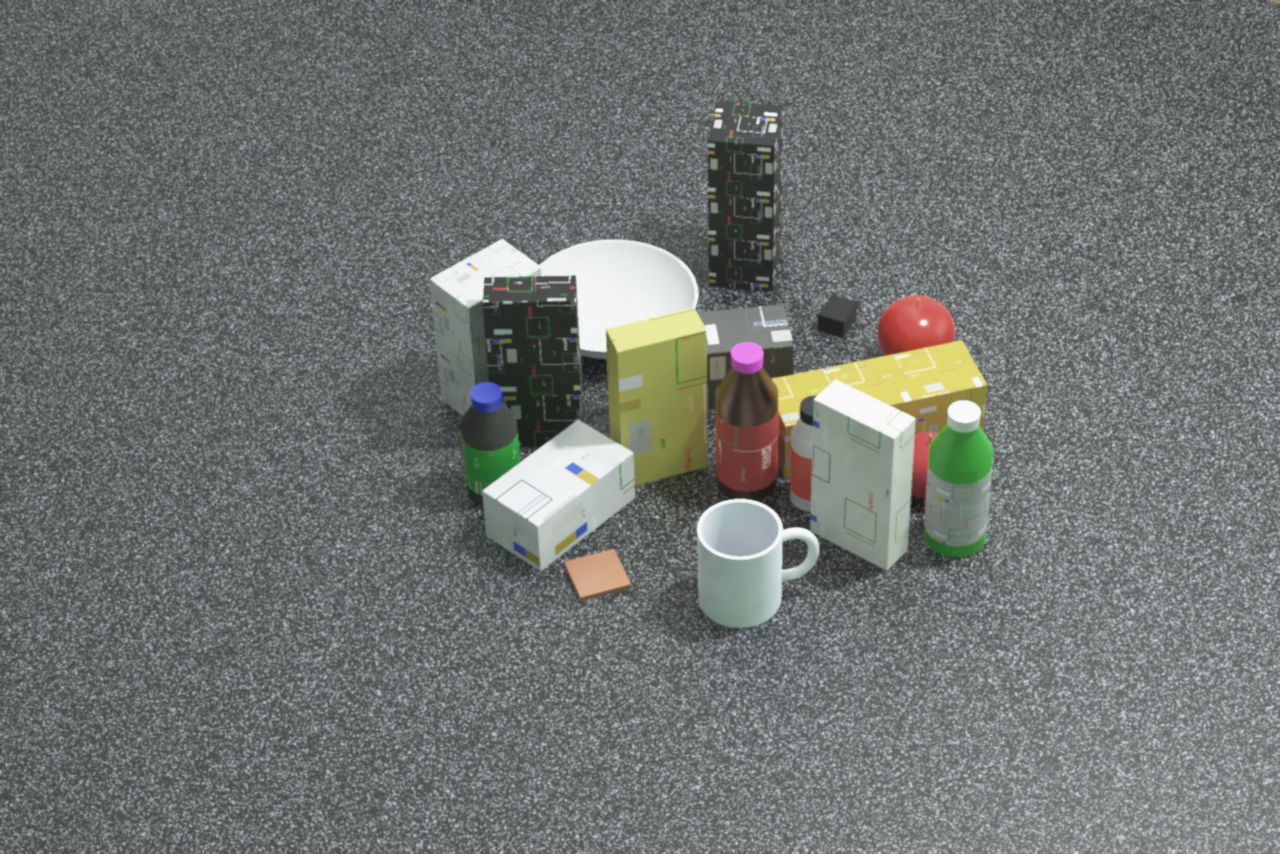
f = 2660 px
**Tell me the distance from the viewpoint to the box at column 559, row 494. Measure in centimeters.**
256

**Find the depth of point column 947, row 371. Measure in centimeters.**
267

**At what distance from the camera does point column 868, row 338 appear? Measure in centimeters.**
282

